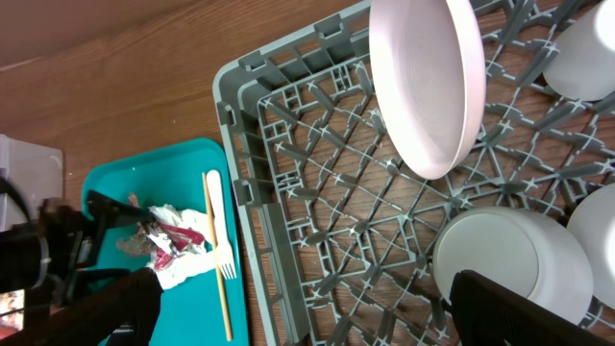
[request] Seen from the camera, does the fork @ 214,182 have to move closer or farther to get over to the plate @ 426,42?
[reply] closer
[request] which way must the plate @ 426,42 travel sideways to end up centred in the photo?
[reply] left
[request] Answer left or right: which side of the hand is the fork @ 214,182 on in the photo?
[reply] left
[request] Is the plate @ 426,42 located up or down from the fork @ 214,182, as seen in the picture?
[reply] up
